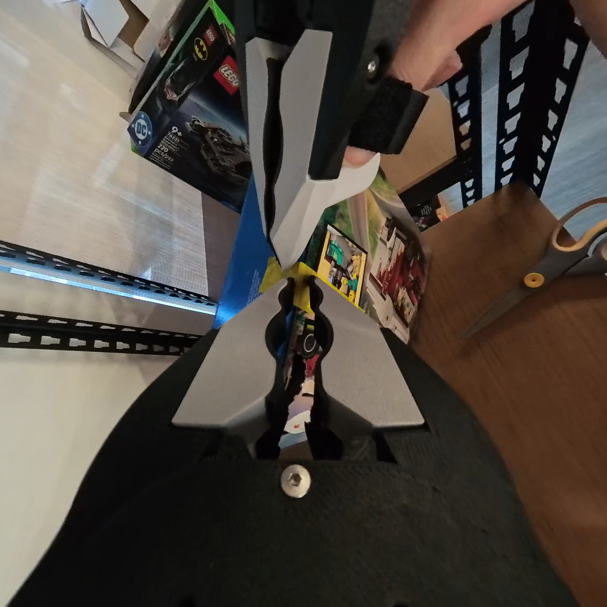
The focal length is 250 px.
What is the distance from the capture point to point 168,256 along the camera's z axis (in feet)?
1.954

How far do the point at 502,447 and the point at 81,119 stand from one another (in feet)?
3.057

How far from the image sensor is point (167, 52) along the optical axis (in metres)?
0.402

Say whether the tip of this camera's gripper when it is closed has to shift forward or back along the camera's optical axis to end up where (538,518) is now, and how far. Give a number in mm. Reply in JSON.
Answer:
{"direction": "forward", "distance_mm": 97}

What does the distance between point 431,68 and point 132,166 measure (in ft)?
2.415

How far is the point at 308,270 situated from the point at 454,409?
102 millimetres

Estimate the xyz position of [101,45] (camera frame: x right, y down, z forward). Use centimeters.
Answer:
(-54.6, -69.5, 68.7)

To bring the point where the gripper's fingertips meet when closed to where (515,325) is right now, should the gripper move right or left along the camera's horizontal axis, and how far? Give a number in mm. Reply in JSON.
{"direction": "right", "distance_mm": 243}

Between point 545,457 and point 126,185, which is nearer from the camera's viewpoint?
point 545,457

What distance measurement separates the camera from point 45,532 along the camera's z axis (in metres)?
0.302

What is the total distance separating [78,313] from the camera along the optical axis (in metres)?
0.414

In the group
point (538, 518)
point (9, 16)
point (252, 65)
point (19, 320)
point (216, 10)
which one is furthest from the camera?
point (9, 16)

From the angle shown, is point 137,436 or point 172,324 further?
point 172,324

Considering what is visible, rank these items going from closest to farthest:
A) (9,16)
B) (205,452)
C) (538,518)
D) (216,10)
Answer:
1. (205,452)
2. (538,518)
3. (216,10)
4. (9,16)

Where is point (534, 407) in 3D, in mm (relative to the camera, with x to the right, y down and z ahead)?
(244, 110, 269)

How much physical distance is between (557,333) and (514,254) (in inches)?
3.91

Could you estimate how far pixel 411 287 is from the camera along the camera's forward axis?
298 mm

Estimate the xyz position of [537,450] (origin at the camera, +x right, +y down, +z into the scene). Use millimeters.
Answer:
(240, 151, 261)

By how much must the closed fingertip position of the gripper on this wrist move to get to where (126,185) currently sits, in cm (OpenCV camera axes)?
(-40.0, -25.2, 42.4)

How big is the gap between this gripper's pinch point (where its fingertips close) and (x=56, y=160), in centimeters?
61.7

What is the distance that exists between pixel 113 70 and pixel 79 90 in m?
0.186

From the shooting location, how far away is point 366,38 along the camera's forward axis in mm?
67

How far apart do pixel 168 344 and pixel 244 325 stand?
470 mm

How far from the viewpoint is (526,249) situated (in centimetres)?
30.1

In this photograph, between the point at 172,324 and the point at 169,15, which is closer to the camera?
the point at 172,324

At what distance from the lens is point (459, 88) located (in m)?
0.282

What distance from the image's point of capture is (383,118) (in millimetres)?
97
